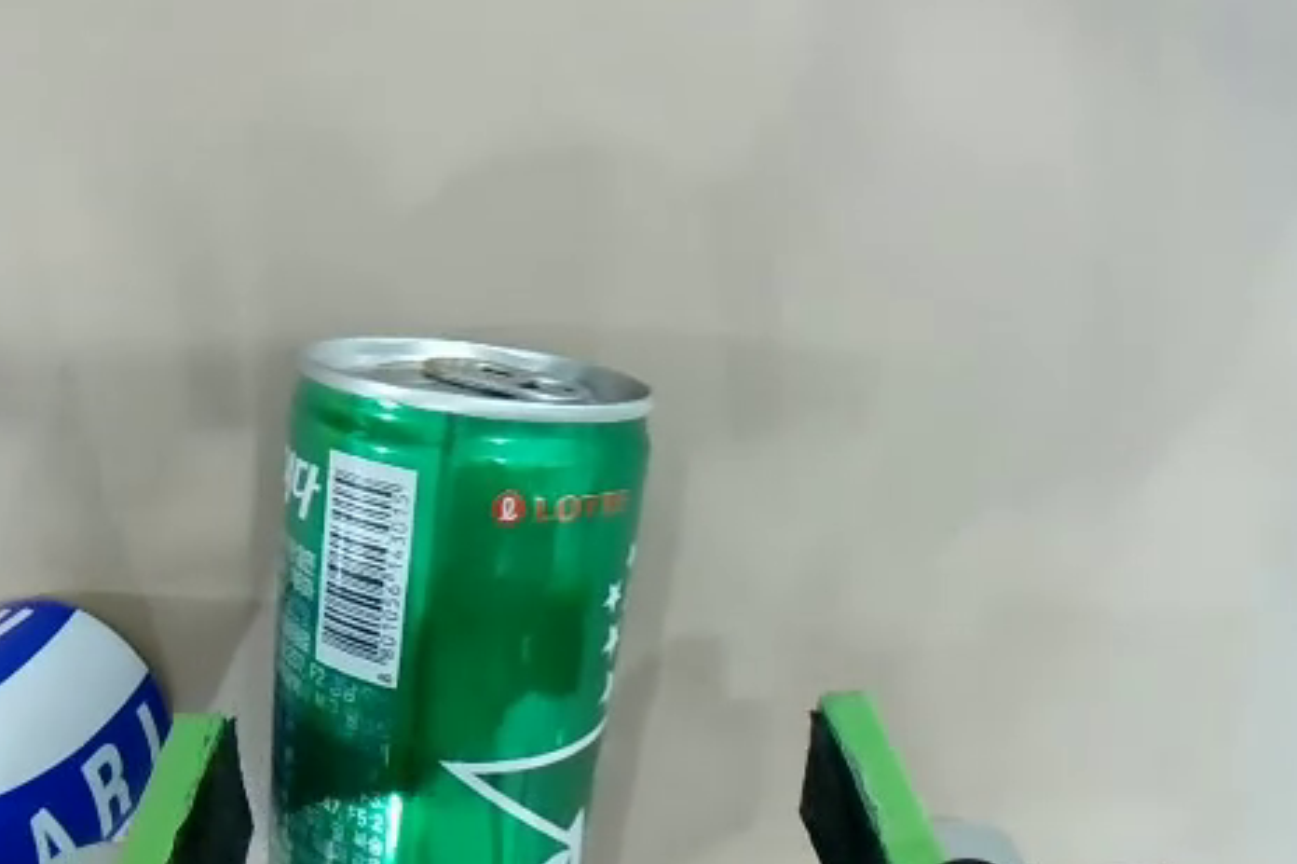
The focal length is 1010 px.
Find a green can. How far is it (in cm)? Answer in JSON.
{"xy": [448, 714], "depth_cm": 12.7}
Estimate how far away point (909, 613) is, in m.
0.173
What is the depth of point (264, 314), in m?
0.169
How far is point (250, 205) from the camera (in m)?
0.165
